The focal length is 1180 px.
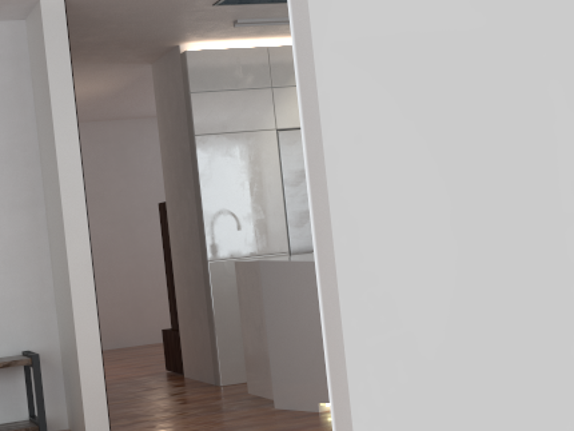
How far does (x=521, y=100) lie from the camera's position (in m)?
2.57

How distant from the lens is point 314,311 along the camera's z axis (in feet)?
22.3

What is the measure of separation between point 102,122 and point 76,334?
663 cm

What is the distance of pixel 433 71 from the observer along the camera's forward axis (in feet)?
8.20

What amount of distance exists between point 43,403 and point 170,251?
3.03 metres

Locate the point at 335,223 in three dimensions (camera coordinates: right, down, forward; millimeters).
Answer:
(98, 17, 2400)

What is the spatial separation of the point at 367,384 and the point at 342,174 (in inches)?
17.0

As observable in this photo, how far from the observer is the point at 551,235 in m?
2.58

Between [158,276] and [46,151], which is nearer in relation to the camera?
[46,151]

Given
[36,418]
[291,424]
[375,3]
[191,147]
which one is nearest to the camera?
[375,3]

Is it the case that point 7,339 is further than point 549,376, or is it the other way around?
point 7,339

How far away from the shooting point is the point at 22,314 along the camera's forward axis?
7.06 m

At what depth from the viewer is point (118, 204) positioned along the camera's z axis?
12991 mm

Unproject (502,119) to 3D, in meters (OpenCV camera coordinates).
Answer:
(0.46, -0.20, 2.55)

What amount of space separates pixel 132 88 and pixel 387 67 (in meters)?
8.44

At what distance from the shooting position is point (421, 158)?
2.48m

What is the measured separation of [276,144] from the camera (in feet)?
28.8

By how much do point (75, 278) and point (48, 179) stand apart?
0.68 meters

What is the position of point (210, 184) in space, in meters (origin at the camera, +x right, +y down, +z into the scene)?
(-0.56, -0.22, 8.56)

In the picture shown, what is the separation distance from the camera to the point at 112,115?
41.2ft

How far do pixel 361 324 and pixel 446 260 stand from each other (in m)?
0.24

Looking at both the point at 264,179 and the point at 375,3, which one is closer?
the point at 375,3

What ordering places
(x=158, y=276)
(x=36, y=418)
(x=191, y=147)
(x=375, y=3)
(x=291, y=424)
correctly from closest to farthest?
(x=375, y=3) < (x=291, y=424) < (x=36, y=418) < (x=191, y=147) < (x=158, y=276)
